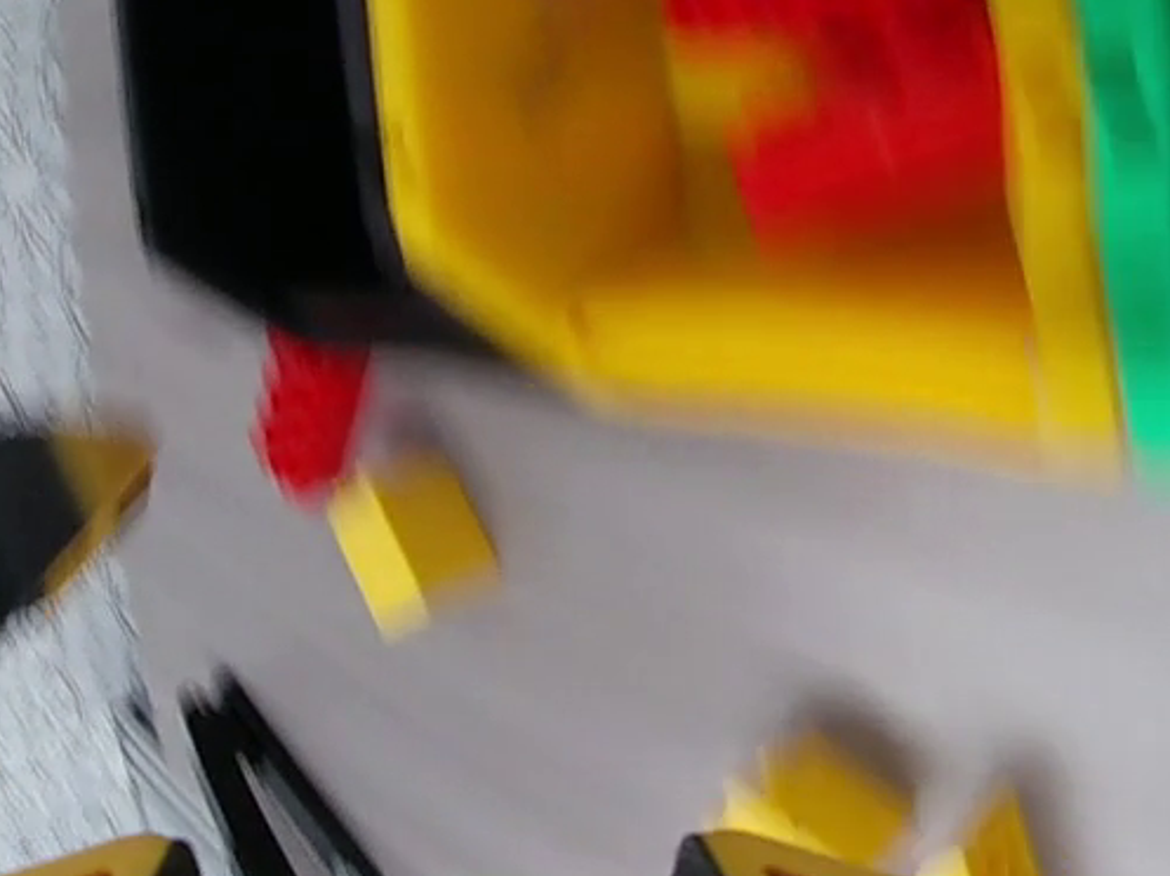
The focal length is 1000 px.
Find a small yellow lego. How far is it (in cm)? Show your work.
Pixel: (410, 535)
Edges: (378, 471), (441, 598)
Size in the image = sqrt((441 - 378)**2 + (598 - 471)**2) = 142 px
Real size ~ 4.3 cm
Distance from the camera = focal length * real size / size in the image = 1000 * 4.3 / 142 = 30.3 cm
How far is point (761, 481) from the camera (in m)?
0.229
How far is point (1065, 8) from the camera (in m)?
0.085
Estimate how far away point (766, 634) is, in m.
0.238
